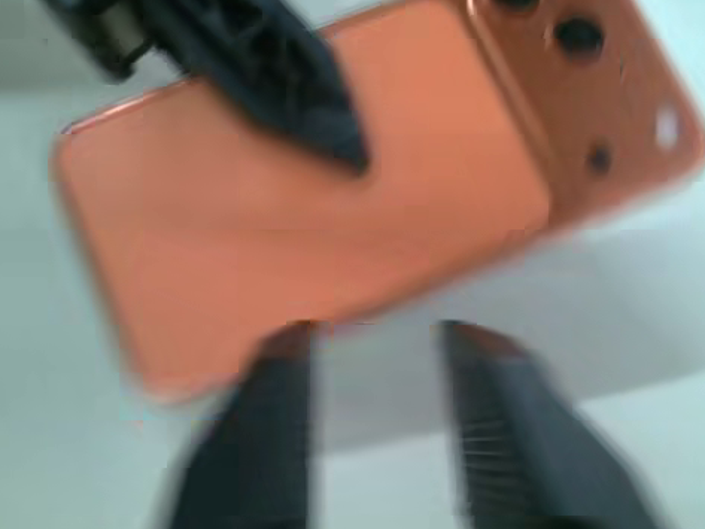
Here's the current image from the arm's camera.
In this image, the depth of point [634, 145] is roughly 16 centimetres.
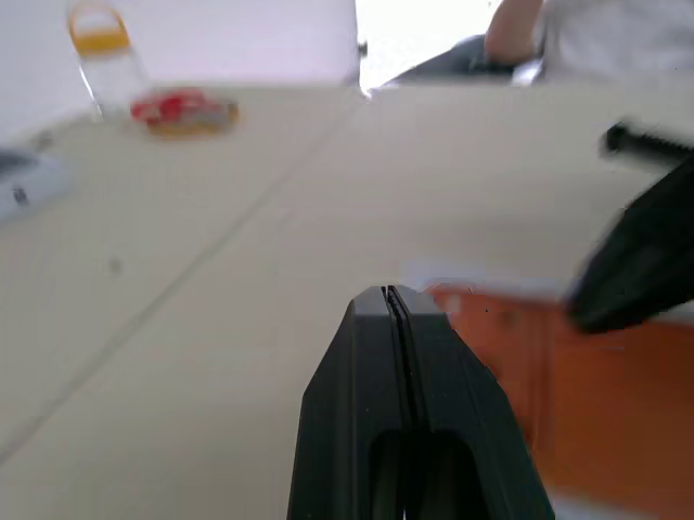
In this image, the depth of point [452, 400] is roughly 6 centimetres.
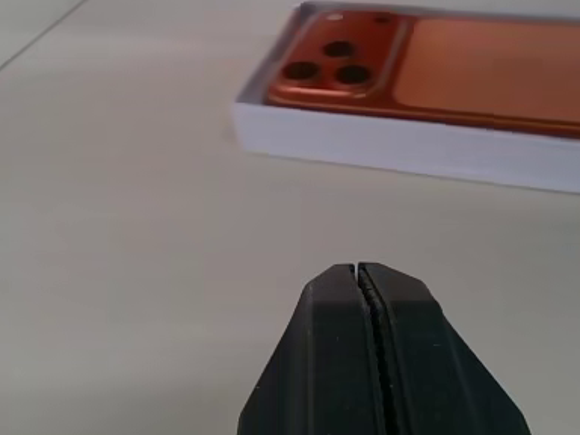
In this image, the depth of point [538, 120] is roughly 19 centimetres.
